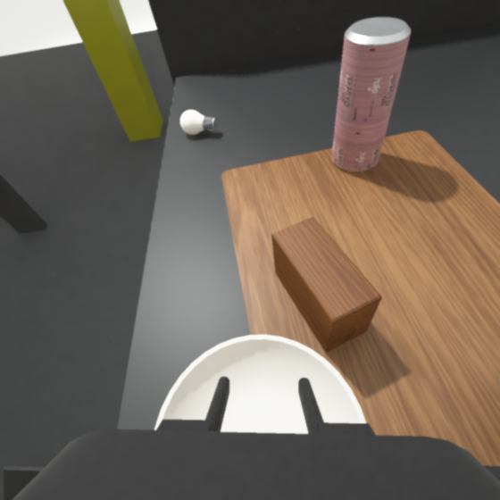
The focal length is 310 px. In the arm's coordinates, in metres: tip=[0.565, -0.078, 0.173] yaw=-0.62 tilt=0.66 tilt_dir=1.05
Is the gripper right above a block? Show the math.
Block: pixel (323, 284)
Where the gripper would land if it went straight down: (274, 419)
Error right in the image ≈ 0.038 m
Error up in the image ≈ 0.070 m
Image right, in the arm's axes = (cos(yaw), sin(yaw)) = (cos(-0.62), sin(-0.62)) = (0.814, -0.581)
Image up, in the arm's axes = (-sin(yaw), cos(yaw)) = (0.581, 0.814)
Move = error right * image right + error up * image up = 0.038 * (0.814, -0.581) + 0.070 * (0.581, 0.814) = (0.072, 0.035) m
Target = tip + move = (0.565, -0.078) + (0.072, 0.035) = (0.637, -0.043) m
Distance to move = sqrt(0.072^2 + 0.035^2) = 0.080 m
Lined up (within 0.02 m)? 0.080 >= 0.02, so no
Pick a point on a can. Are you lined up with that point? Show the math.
Can: pixel (367, 89)
Where the gripper would land if it went straight down: (274, 419)
Error right in the image ≈ 0.096 m
Error up in the image ≈ 0.248 m
Image right, in the arm's axes = (cos(yaw), sin(yaw)) = (cos(-0.62), sin(-0.62)) = (0.814, -0.581)
Image up, in the arm's axes = (-sin(yaw), cos(yaw)) = (0.581, 0.814)
Move = error right * image right + error up * image up = 0.096 * (0.814, -0.581) + 0.248 * (0.581, 0.814) = (0.222, 0.146) m
Target = tip + move = (0.565, -0.078) + (0.222, 0.146) = (0.787, 0.068) m
Distance to move = sqrt(0.222^2 + 0.146^2) = 0.266 m
Lined up (within 0.02 m)? 0.266 >= 0.02, so no
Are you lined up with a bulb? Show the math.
Bulb: pixel (197, 122)
Where the gripper would land if it went straight down: (274, 419)
Error right in the image ≈ -0.092 m
Error up in the image ≈ 0.357 m
Image right, in the arm's axes = (cos(yaw), sin(yaw)) = (cos(-0.62), sin(-0.62)) = (0.814, -0.581)
Image up, in the arm's axes = (-sin(yaw), cos(yaw)) = (0.581, 0.814)
Move = error right * image right + error up * image up = -0.092 * (0.814, -0.581) + 0.357 * (0.581, 0.814) = (0.133, 0.344) m
Target = tip + move = (0.565, -0.078) + (0.133, 0.344) = (0.698, 0.266) m
Distance to move = sqrt(0.133^2 + 0.344^2) = 0.369 m
Lined up (within 0.02 m)? 0.369 >= 0.02, so no
